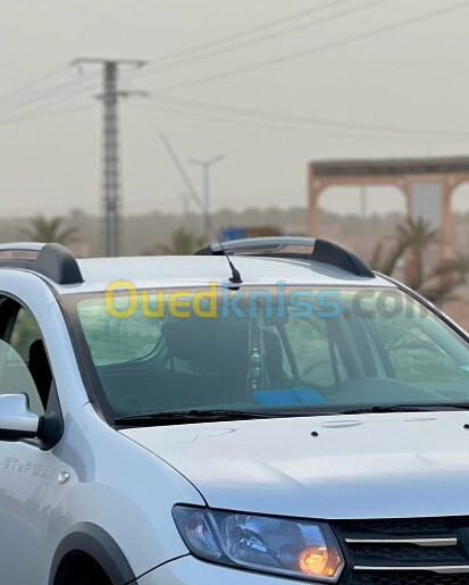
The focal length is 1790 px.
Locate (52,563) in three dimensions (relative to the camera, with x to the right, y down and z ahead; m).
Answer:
(-0.51, 0.76, 5.00)

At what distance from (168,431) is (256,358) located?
0.69 metres

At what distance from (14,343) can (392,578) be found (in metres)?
2.01

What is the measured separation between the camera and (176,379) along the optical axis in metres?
5.38

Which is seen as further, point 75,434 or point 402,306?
point 402,306

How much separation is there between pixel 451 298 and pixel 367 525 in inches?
1770

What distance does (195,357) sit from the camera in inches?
217

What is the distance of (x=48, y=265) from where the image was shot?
5847 millimetres

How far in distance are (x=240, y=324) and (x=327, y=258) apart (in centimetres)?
89

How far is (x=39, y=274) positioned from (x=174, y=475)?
1.45m

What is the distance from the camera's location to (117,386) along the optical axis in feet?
17.3

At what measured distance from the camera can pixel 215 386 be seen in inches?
213

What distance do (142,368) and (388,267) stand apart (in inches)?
867

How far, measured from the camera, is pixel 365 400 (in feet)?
17.8

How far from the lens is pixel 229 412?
520cm

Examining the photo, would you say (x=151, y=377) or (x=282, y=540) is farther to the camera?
(x=151, y=377)

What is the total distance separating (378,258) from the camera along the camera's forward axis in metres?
32.4

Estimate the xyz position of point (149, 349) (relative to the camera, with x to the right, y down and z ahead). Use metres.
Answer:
(-0.26, 0.17, 5.48)

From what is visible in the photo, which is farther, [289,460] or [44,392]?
[44,392]

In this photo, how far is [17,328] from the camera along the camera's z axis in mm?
6096

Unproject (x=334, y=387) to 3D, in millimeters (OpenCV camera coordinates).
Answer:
(310, 296, 5548)
